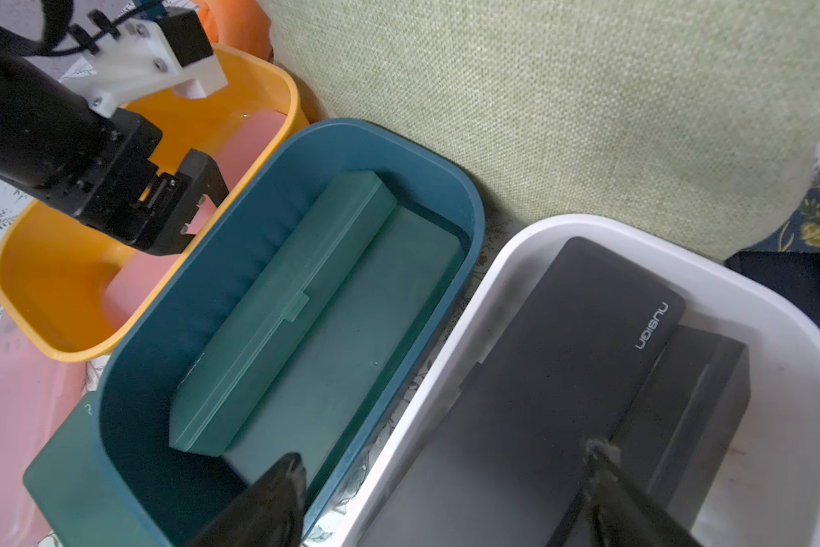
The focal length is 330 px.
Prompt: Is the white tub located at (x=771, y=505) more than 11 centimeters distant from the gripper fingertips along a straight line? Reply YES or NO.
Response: YES.

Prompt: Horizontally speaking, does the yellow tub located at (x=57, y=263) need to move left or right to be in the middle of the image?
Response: Right.

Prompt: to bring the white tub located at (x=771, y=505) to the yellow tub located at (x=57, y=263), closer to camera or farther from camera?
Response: Farther.

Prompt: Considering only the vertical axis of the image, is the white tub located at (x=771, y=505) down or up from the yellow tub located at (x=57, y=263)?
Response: Down.

